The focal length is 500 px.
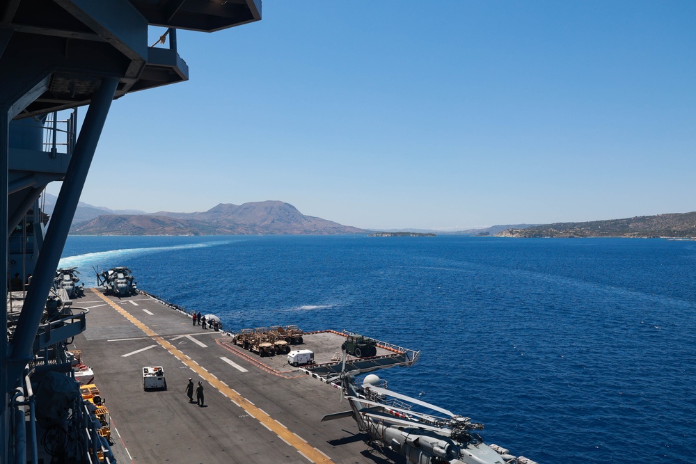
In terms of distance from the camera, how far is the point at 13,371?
12.0 meters

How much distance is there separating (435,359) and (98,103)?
194 ft

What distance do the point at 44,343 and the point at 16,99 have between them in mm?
9292

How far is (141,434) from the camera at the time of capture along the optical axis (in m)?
32.3

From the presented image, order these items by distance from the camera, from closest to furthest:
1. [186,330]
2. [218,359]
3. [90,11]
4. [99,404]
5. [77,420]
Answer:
[90,11]
[77,420]
[99,404]
[218,359]
[186,330]

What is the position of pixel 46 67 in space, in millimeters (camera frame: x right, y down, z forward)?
(-6818, -3728, 11344)

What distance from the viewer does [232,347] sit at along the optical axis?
56.6 meters

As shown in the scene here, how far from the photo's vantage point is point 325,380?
147 ft

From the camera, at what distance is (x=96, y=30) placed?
1028cm

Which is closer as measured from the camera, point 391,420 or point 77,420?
point 77,420

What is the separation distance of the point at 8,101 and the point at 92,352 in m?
48.8

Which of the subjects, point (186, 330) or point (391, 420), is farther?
point (186, 330)

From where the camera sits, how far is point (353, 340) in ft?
172

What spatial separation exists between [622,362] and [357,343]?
35.5 m

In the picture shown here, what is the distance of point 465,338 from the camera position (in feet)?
250

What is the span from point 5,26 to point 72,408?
11673 millimetres

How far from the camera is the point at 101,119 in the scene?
12391 millimetres

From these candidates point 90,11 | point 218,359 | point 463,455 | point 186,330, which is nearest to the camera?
point 90,11

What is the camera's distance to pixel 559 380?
185ft

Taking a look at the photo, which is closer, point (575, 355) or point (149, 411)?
point (149, 411)

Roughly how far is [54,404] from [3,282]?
6461 mm

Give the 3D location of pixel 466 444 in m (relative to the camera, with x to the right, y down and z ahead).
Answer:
(6.69, 11.96, 28.28)

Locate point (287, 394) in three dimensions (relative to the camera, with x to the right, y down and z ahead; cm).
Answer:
(-498, 1331, 4103)
